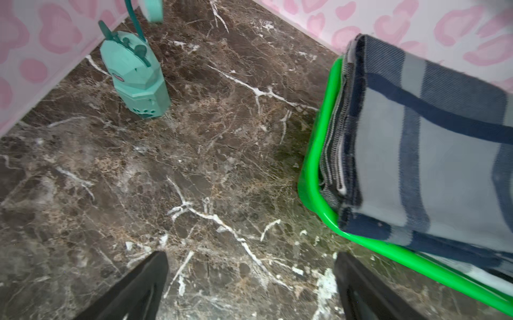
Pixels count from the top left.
Lining my fingers up with the small mint-green gadget located at <135, 80> takes a sideways move of 13.2 centimetres left.
The distance from the camera to the small mint-green gadget located at <135, 80> comes out to 20.6 centimetres.
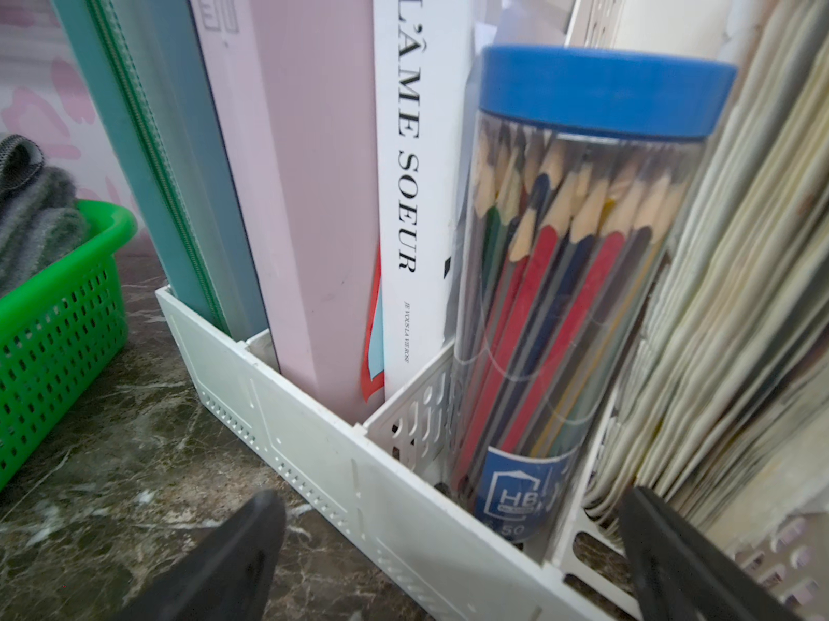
Lining my fingers up with the basket located at <36, 332> takes a sideways move of 23.8 centimetres left.
The distance from the camera to the blue-lidded pencil jar located at <575, 269> comes out to 10.0 centimetres.
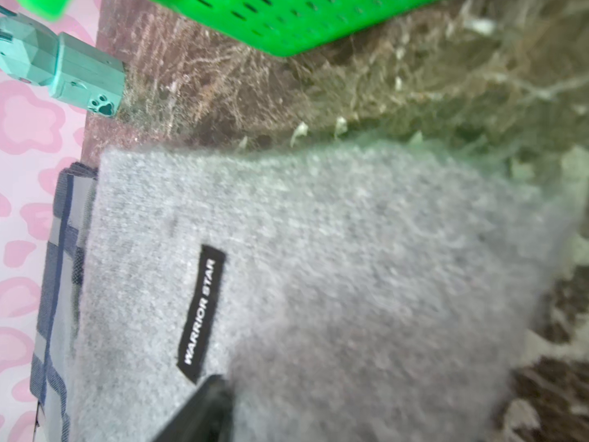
Lining my fingers up with the green basket located at <304, 13> takes a sideways move of 0.3 centimetres left.
The distance from the camera to the green basket located at <304, 13> comes out to 10.2 centimetres.
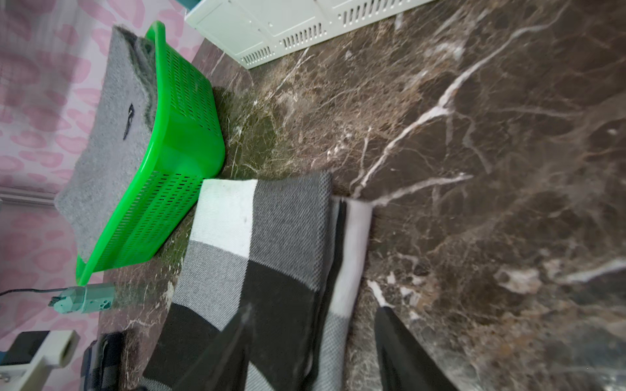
Lining my fingers up with the plain grey folded scarf takes a sideways move of 32.0 centimetres left.
The distance from the camera to the green basket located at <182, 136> comes out to 25.2 centimetres.
